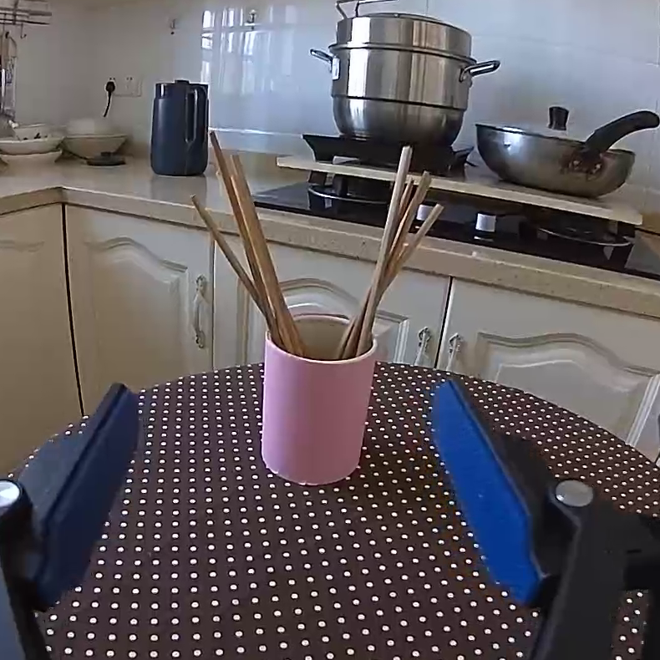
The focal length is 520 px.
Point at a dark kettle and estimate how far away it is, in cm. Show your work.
Pixel: (179, 129)
Opposite edges: (150, 128), (208, 128)
Size in the image = 208 - 150 = 58 px
True size: about 14.3 cm
Depth = focal length * true size / size in the image = 520 * 14.3 / 58 = 128.2 cm
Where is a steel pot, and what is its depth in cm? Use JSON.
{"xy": [401, 74], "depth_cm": 87.2}
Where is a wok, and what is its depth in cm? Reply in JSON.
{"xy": [555, 159], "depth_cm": 74.6}
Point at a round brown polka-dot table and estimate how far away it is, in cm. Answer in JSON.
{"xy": [279, 617], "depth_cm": 24.7}
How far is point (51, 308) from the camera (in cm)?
107.6
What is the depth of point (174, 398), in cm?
47.2
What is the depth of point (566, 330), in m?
0.651
